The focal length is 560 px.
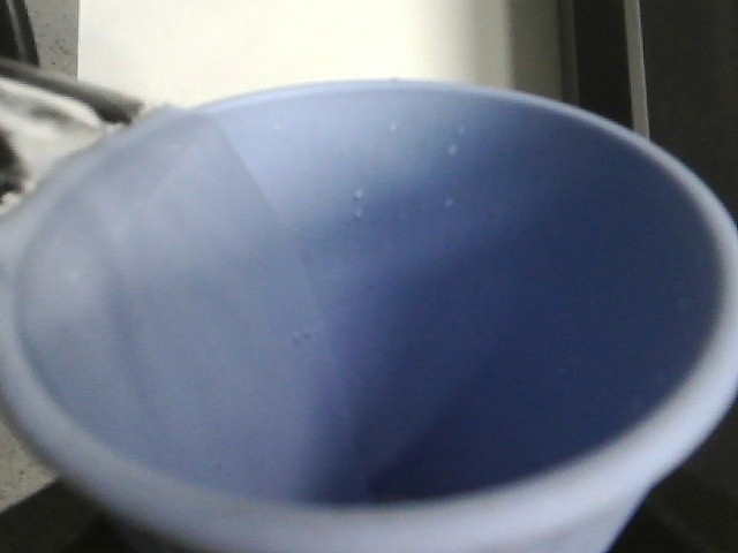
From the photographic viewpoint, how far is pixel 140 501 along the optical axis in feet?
0.18

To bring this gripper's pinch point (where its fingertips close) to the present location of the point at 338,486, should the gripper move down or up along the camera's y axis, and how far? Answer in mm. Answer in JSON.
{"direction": "down", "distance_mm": 20}

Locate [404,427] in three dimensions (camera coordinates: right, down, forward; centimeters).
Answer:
(0.7, 3.9, 13.3)

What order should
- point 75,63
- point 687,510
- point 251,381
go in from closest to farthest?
1. point 687,510
2. point 251,381
3. point 75,63

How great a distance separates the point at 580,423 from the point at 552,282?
0.03 metres

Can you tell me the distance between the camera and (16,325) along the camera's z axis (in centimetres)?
6.5

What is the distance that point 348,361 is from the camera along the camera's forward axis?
13.1cm

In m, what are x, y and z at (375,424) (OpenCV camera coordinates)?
(0.000, 0.038, 0.135)

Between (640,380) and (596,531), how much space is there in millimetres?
28

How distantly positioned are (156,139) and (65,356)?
4.1 centimetres

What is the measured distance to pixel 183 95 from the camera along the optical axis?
0.38 m

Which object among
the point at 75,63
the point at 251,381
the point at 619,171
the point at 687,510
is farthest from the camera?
the point at 75,63

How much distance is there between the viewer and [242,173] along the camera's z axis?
109 millimetres

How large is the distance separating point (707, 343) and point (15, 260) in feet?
0.28

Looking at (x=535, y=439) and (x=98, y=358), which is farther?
(x=535, y=439)

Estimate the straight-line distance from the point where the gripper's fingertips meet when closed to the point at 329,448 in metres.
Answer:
0.02

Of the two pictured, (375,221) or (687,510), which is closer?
(687,510)

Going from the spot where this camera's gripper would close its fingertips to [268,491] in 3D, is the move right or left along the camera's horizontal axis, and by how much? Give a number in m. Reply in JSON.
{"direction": "left", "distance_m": 0.017}

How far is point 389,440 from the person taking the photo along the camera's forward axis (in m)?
0.14

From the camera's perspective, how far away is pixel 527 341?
109 mm

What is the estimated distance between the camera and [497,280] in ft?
0.38

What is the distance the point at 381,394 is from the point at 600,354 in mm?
56

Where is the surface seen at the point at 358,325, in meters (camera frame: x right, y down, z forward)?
(-0.004, 0.014, 0.130)

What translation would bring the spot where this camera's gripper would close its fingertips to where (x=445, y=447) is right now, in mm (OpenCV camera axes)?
(15, 8, 5)

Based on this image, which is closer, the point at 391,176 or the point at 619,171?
the point at 619,171

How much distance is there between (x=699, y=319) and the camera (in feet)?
0.23
